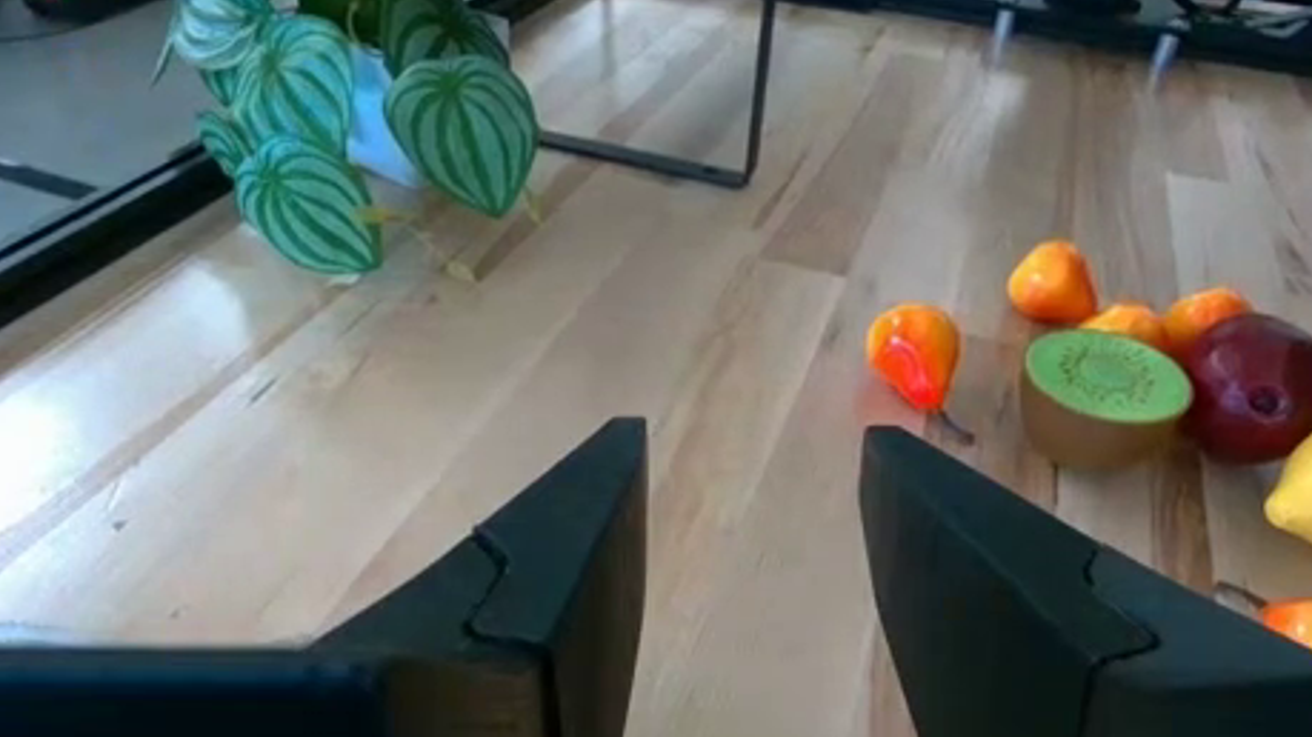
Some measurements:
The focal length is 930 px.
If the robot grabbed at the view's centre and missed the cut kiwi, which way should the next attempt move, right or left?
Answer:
Right.
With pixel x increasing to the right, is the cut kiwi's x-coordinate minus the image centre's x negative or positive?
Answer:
Positive.
